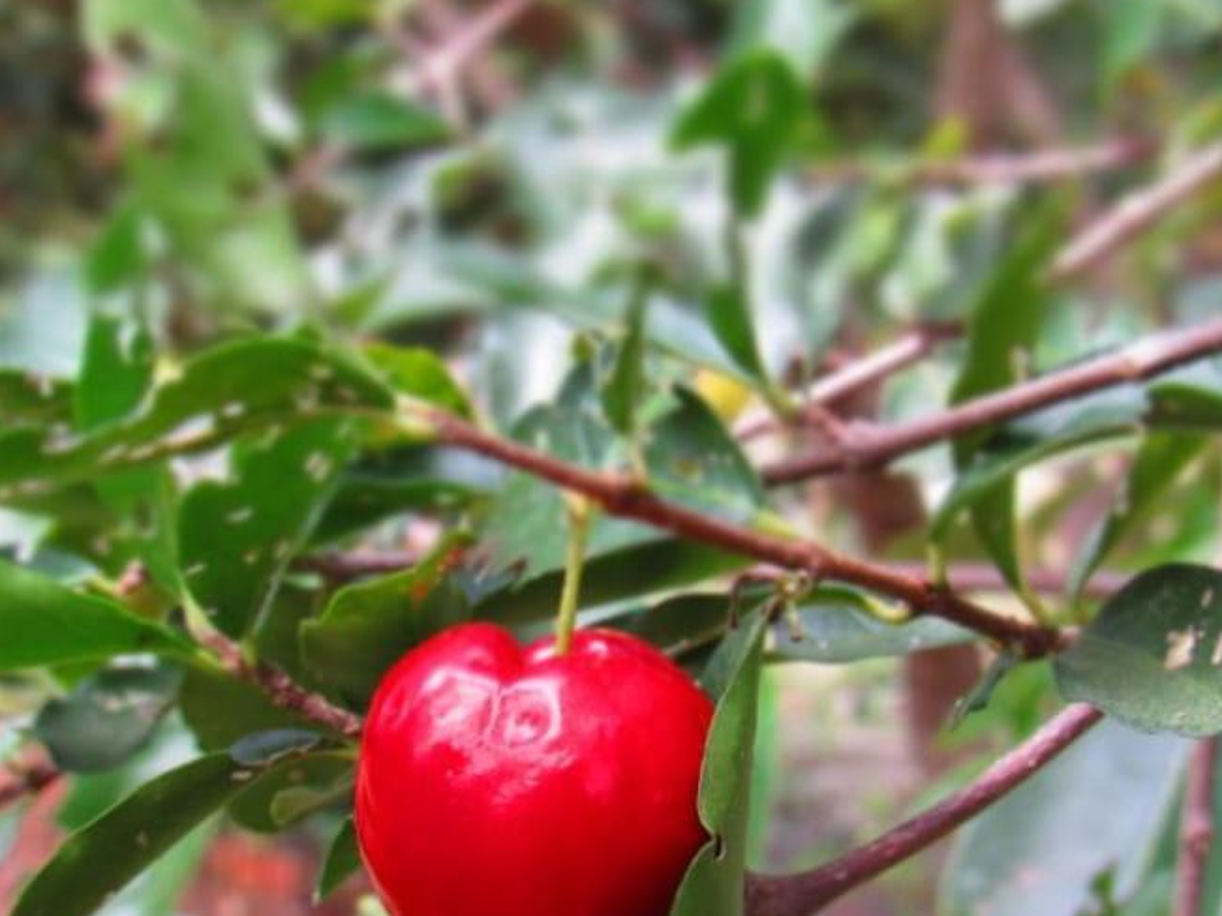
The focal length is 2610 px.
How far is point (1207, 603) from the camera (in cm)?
17.5
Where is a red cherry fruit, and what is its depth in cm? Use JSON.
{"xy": [532, 802], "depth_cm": 16.0}
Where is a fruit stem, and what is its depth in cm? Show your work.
Pixel: (573, 565)
Edges: (562, 654), (580, 496)
Size in the image = √((580 - 562)² + (654 - 496)²) = 159 px
Physical size ≈ 1.1 cm
Depth = focal length · physical size / size in the image = 2610 · 1.1 / 159 = 18.1 cm
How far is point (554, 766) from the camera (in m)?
0.16
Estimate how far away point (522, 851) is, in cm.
16.1
